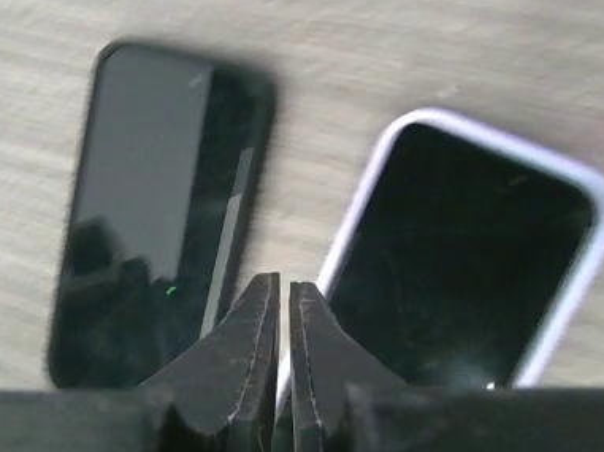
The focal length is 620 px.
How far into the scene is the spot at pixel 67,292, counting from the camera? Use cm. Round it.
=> 25
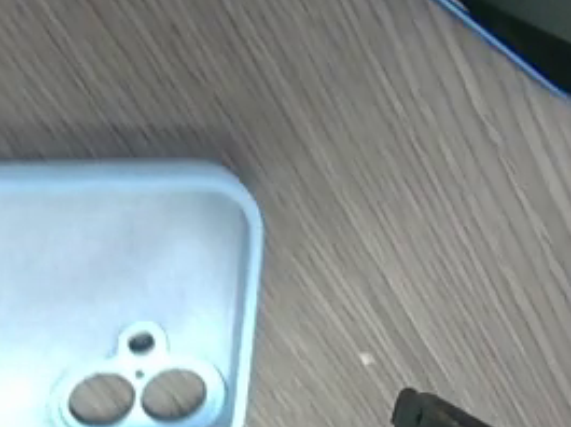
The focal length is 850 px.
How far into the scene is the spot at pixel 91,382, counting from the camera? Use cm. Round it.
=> 20
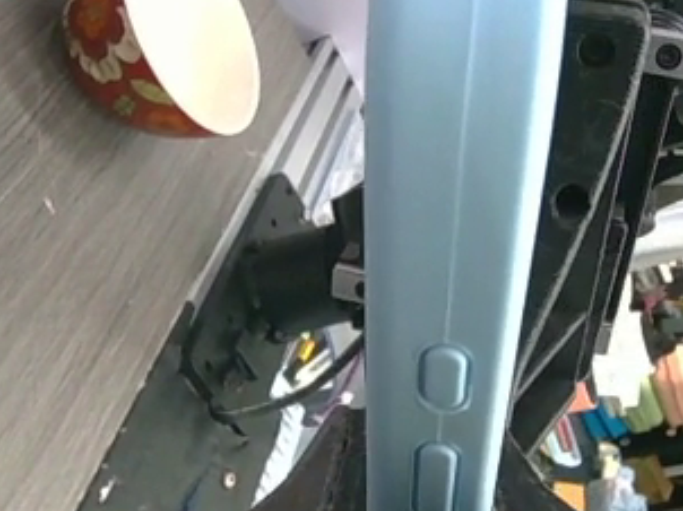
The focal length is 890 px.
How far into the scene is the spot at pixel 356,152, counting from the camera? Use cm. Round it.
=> 80
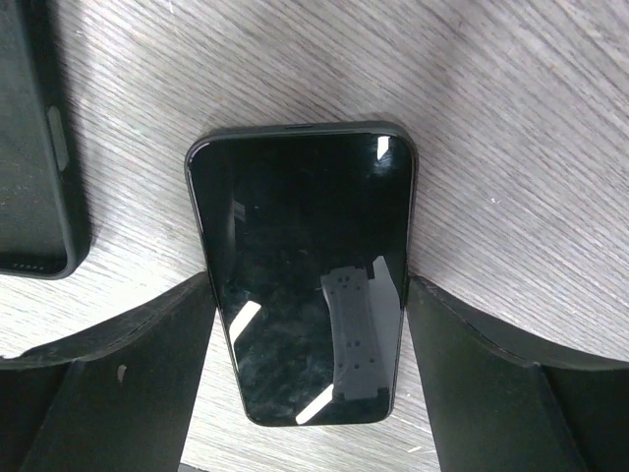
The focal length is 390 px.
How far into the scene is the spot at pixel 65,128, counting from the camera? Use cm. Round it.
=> 11
